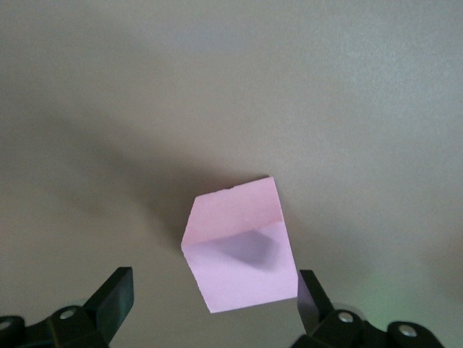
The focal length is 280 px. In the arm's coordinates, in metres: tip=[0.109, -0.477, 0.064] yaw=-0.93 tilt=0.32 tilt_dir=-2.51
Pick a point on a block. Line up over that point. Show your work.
Block: pixel (235, 242)
Where the gripper would land: (216, 275)
Offset right in the image: about 0.012 m
Offset up in the image: about 0.025 m
Image right, in the arm's axes = (cos(yaw), sin(yaw)) = (cos(-0.93), sin(-0.93)) = (0.598, -0.802)
Image up, in the arm's axes = (-sin(yaw), cos(yaw)) = (0.802, 0.598)
Move = offset right * image right + offset up * image up = 0.012 * (0.598, -0.802) + 0.025 * (0.802, 0.598) = (0.027, 0.005) m
Goal = tip + move = (0.109, -0.477) + (0.027, 0.005) = (0.136, -0.472) m
Length of the move = sqrt(0.027^2 + 0.005^2) = 0.027 m
Lined up already (within 0.02 m)? 0.027 >= 0.02, so no
